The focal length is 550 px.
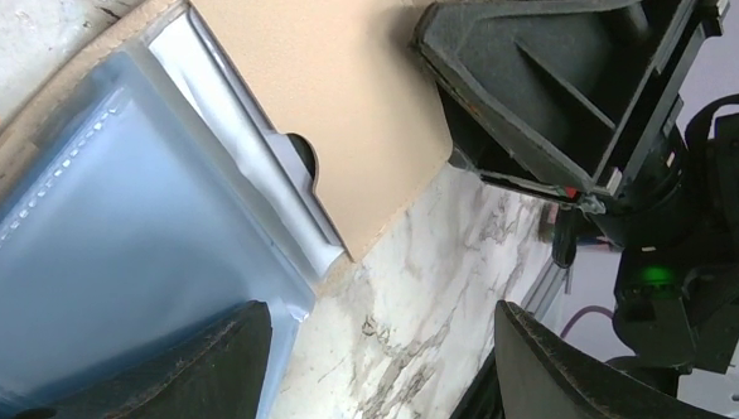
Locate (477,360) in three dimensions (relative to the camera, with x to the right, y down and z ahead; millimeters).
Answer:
(79, 111, 391)

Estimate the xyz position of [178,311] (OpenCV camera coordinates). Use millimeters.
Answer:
(-44, 24, 127)

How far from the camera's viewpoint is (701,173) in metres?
0.253

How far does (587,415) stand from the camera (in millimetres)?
71

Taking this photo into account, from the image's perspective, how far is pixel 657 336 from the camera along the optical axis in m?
0.272

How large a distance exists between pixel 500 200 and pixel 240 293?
0.273m

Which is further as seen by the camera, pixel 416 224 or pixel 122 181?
pixel 416 224

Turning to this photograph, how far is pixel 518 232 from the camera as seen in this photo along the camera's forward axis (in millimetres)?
453

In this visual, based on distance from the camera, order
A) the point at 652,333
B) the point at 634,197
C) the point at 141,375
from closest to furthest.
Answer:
the point at 141,375, the point at 634,197, the point at 652,333

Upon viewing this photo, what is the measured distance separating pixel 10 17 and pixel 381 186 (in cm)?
10.9

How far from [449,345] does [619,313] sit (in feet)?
0.334

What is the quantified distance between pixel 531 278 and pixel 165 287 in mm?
452

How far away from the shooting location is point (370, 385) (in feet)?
0.785

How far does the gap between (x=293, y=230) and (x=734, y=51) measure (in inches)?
23.16

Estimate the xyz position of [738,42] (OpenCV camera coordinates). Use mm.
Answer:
(383, -174, 549)

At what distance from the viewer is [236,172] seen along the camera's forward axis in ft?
0.456

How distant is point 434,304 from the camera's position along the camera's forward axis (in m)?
0.297

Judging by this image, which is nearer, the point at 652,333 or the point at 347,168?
the point at 347,168

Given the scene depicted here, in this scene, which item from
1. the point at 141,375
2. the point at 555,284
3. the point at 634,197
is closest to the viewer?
the point at 141,375

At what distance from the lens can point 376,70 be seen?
0.552 ft

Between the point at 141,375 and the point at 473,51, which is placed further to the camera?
the point at 473,51

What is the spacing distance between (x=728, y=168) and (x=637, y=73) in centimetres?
8.3

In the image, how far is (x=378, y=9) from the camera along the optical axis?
0.164 meters
